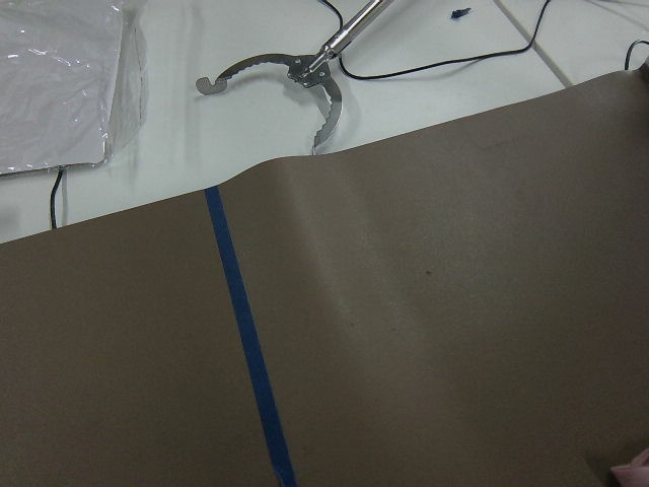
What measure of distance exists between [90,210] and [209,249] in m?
0.218

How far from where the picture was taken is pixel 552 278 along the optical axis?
302 millimetres

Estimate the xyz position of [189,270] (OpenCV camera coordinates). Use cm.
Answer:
(-9.0, 1.6, 31.3)

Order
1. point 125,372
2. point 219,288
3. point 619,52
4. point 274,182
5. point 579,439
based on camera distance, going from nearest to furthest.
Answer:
point 579,439 → point 125,372 → point 219,288 → point 274,182 → point 619,52

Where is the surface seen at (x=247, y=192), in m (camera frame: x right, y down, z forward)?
(-0.056, -0.039, 0.341)

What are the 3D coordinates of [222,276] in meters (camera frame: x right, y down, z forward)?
(-0.067, 0.020, 0.310)

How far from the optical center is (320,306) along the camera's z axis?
29.6 cm

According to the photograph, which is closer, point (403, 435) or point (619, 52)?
point (403, 435)

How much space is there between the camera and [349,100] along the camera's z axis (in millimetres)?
537

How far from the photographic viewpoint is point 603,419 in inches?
10.11

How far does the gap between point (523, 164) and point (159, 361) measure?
11.22 inches

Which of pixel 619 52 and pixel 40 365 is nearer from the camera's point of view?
pixel 40 365

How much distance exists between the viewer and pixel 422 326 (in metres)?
0.288

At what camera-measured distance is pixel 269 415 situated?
10.41 inches

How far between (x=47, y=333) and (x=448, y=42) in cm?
53.2

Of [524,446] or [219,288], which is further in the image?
[219,288]

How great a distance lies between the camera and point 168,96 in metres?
0.547

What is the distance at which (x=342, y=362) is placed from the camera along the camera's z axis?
0.278m

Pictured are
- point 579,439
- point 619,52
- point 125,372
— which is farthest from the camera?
point 619,52

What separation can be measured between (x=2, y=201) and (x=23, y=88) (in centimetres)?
15.9

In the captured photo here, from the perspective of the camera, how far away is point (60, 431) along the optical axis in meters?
0.264

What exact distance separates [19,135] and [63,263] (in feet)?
0.936

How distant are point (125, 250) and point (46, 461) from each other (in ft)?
0.437
